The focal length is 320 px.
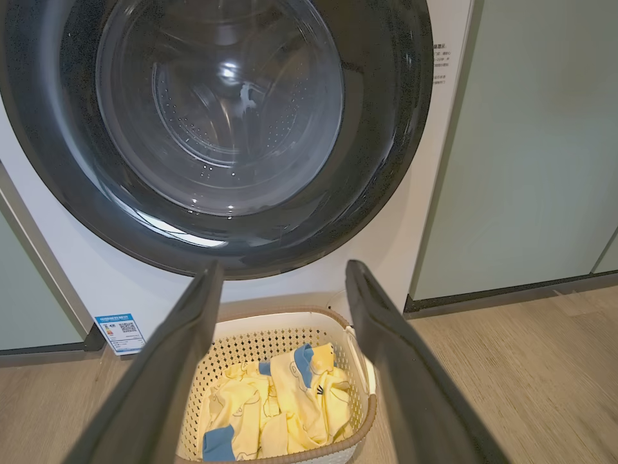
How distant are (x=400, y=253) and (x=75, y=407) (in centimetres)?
68.2

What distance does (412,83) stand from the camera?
1.181 feet

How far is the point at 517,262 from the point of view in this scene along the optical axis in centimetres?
64.4

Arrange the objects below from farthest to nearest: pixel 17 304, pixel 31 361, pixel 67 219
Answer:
pixel 31 361 > pixel 17 304 > pixel 67 219

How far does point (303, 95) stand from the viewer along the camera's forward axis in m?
0.397

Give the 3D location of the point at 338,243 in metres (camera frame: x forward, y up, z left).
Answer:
(0.476, -0.018, -0.043)

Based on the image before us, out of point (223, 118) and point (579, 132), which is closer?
point (223, 118)

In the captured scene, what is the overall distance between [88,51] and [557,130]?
635 mm

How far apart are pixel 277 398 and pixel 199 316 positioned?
502 millimetres

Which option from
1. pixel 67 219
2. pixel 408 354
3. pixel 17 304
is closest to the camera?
pixel 408 354

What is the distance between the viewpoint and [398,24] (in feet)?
1.093

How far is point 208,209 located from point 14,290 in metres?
0.372

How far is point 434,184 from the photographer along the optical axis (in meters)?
0.498

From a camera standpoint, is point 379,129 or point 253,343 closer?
point 379,129

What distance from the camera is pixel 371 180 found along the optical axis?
1.411 feet

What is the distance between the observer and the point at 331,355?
1.701 ft

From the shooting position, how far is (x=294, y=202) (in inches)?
17.81

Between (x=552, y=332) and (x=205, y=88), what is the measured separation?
2.692 feet

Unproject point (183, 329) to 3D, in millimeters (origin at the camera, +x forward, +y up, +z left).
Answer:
(76, -24, 31)

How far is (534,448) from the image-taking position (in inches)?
20.05

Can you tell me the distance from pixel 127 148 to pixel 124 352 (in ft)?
1.454

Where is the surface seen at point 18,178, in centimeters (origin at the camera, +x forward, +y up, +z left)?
(38.1, 7.1, 38.4)

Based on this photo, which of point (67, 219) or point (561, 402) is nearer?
point (67, 219)
